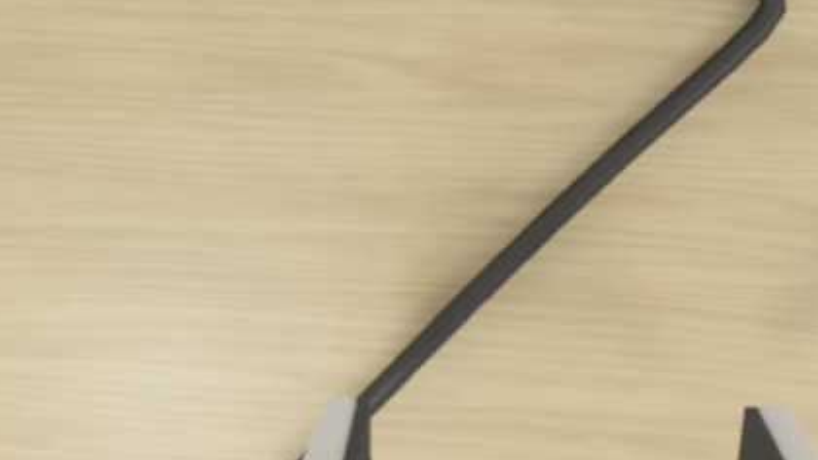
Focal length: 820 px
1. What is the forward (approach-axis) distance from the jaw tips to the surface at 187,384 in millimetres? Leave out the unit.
28
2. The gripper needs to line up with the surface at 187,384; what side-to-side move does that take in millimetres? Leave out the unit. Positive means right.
-79
